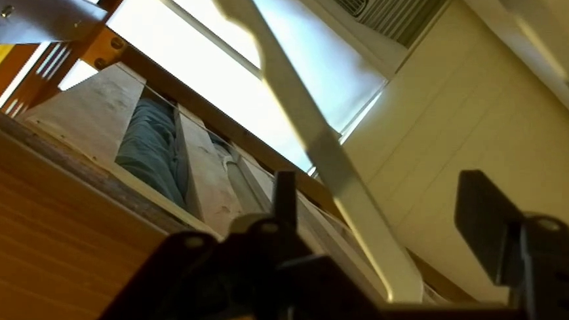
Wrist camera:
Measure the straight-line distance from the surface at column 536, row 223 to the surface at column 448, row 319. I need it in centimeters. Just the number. 4.8
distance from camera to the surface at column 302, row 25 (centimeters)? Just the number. 116.1
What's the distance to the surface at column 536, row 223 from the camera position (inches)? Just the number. 4.9
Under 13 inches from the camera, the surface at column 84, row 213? Yes.
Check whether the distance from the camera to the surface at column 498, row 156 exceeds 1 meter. Yes.
